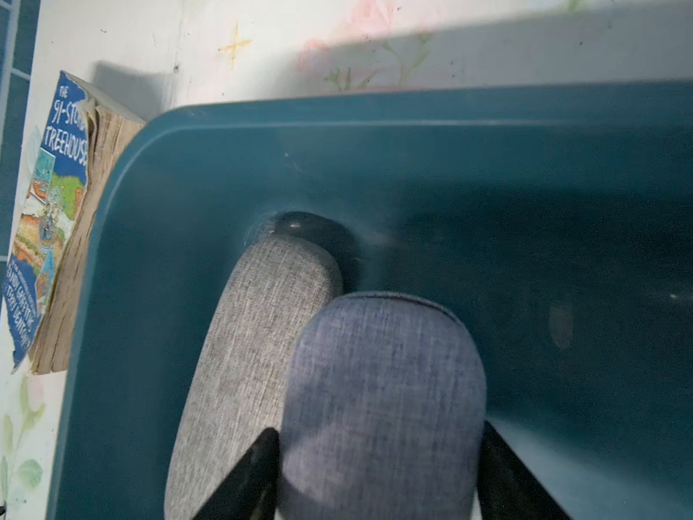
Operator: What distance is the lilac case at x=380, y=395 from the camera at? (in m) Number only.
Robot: 0.075
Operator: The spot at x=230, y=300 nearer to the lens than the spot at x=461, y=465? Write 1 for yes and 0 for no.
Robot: 0
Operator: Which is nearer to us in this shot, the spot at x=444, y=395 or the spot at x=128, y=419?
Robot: spot at x=444, y=395
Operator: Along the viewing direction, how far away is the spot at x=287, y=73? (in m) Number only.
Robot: 0.187
